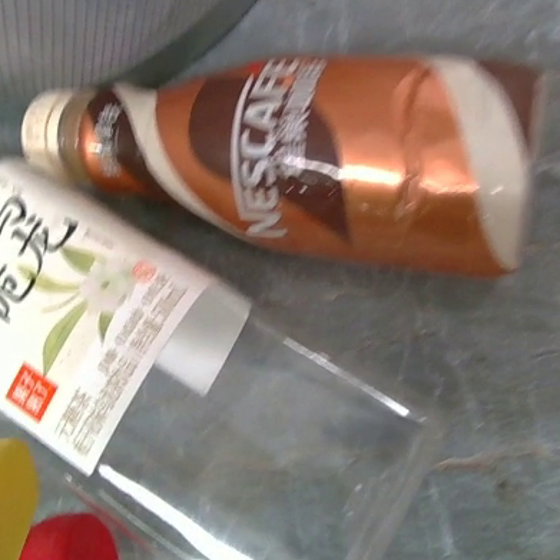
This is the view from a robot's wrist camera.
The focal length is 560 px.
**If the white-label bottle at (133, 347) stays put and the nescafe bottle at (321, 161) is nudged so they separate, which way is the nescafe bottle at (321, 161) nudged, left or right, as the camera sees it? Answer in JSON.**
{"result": "right"}

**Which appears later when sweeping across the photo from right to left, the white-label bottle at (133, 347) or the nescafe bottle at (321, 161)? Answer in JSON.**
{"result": "the white-label bottle"}

